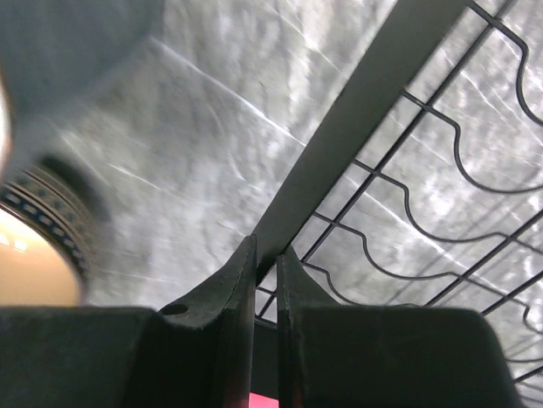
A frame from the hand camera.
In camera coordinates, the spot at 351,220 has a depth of 8.2 inches.
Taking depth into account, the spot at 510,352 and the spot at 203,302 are 12.6 inches apart.
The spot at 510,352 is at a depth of 11.3 inches.
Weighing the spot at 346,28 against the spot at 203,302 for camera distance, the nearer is the spot at 203,302.
